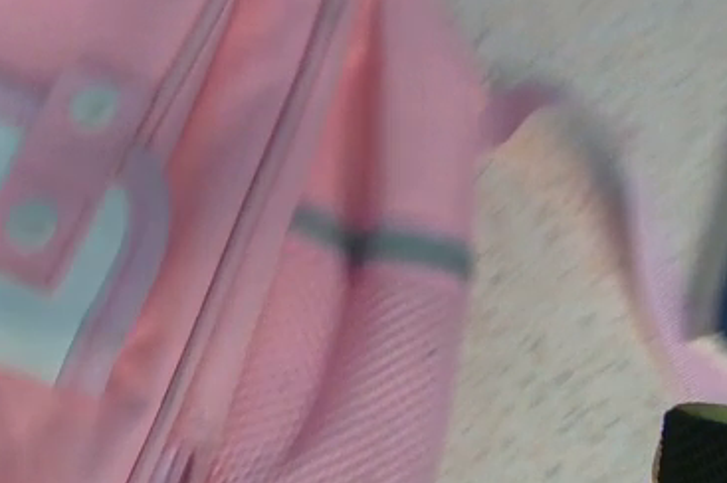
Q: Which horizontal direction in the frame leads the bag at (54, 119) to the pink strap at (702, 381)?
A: right
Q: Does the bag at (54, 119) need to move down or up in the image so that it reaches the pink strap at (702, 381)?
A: down
